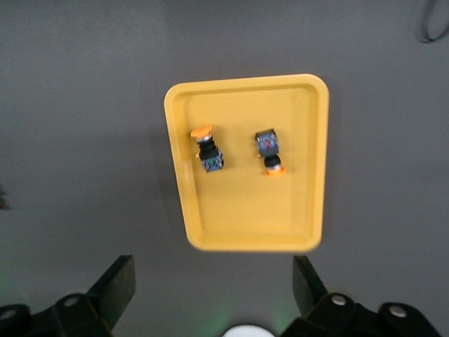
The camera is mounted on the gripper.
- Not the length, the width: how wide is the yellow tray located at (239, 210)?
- ~26.4 centimetres
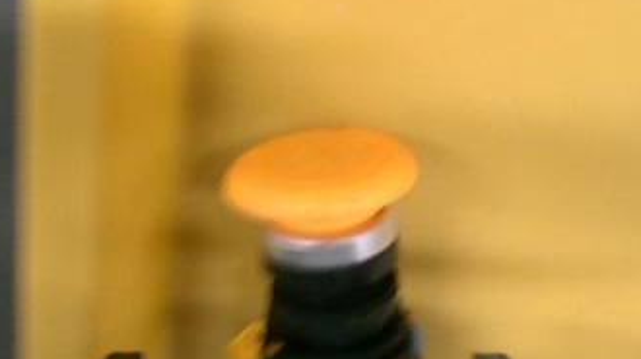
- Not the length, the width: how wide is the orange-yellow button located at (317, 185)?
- ~3.7 centimetres
